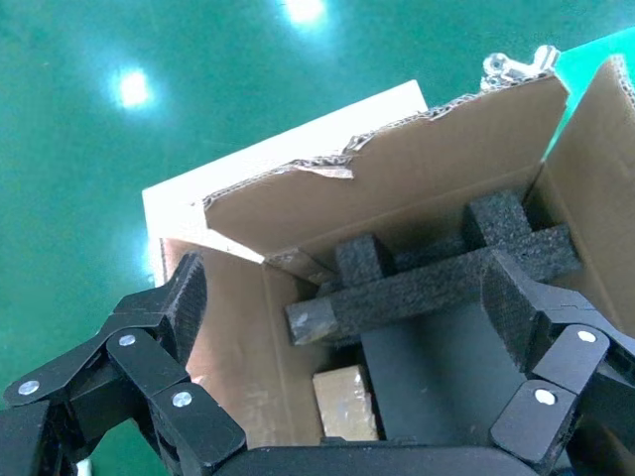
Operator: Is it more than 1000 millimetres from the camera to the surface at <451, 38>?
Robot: Nope.
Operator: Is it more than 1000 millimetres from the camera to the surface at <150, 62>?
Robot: Nope.
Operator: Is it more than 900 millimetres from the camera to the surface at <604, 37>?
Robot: Nope.
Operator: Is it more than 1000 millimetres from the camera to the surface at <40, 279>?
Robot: Nope.
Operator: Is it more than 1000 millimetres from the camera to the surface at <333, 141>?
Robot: Nope.
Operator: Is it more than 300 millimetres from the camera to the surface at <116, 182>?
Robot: Yep.
